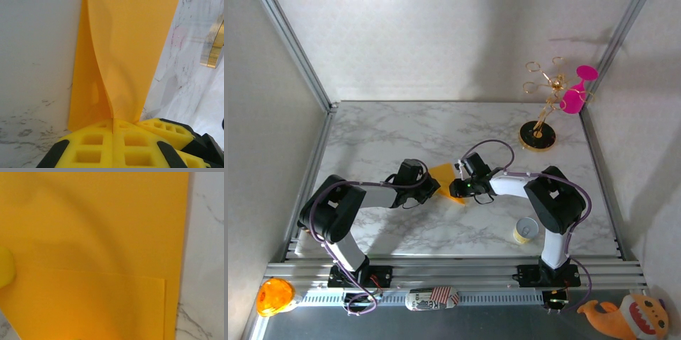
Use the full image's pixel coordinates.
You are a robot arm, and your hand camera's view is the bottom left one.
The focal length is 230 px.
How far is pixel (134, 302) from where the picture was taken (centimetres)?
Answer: about 9.2 cm
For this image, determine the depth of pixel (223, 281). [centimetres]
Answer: about 7.8 cm
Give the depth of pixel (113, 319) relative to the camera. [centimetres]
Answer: about 9.7 cm
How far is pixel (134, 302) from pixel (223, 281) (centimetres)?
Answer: about 3.4 cm
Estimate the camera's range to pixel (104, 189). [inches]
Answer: about 3.9 in
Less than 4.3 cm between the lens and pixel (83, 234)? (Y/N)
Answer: N
